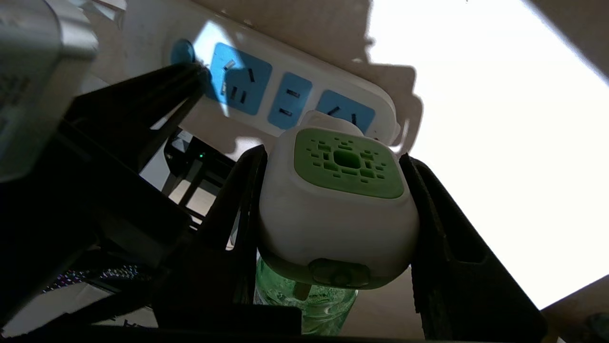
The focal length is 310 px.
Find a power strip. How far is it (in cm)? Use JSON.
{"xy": [273, 84], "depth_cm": 19.9}
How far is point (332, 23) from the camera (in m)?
0.183
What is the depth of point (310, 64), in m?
0.192
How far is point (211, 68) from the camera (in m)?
0.199
